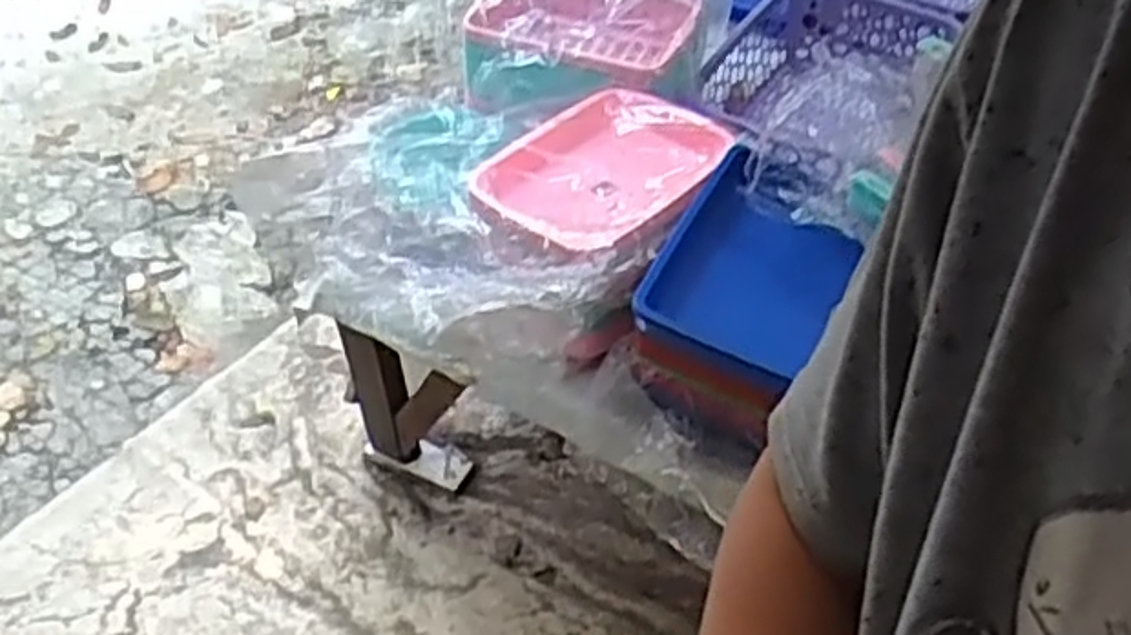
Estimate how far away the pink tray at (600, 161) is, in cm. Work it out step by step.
Opposite edges: (469, 189), (734, 136)
Physical size ≈ 33.7 cm
Size in pixels = √((734 − 469)² + (189 − 136)²) = 270 px
Focal length ≈ 1120 px
Depth = focal length × physical size ÷ size in pixels = 1120 × 33.7 ÷ 270 = 139.8 cm
